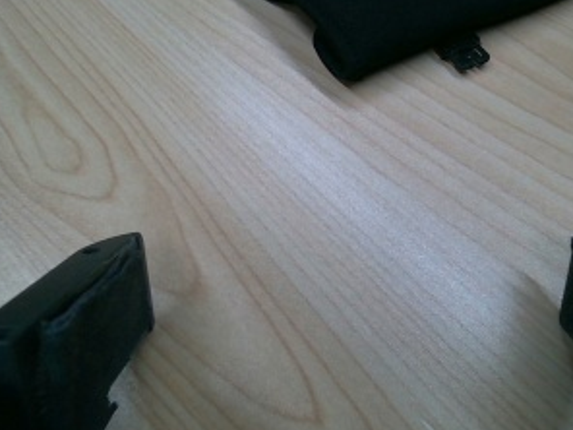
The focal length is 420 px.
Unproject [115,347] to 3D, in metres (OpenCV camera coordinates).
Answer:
(-0.027, 0.021, 0.069)

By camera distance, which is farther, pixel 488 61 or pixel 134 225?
pixel 488 61

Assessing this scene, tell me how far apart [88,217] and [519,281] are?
111 mm

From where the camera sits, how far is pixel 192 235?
0.109 m

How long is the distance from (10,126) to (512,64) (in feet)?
0.509

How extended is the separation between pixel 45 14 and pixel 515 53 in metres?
0.160

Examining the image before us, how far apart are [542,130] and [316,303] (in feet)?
0.283

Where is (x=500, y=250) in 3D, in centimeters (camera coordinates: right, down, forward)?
(5.6, 0.9, 10.6)

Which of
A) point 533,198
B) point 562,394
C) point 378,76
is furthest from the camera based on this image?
point 378,76

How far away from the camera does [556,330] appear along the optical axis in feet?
0.316

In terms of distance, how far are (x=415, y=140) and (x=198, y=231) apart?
67 mm

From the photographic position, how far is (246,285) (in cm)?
10.3

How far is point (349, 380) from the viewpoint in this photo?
9.3 cm

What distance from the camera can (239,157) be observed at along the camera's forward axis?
0.391 feet

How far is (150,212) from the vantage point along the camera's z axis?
112 mm

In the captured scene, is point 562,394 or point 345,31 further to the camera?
point 345,31

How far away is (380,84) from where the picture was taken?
0.131 meters

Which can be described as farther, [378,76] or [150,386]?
[378,76]

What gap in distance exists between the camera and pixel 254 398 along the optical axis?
0.093 meters

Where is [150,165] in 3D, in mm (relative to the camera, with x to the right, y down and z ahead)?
(-38, -14, 120)

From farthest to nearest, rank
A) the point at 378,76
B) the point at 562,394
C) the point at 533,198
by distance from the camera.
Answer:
the point at 378,76
the point at 533,198
the point at 562,394

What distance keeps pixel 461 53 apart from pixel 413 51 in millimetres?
16

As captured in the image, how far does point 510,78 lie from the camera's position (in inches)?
5.11
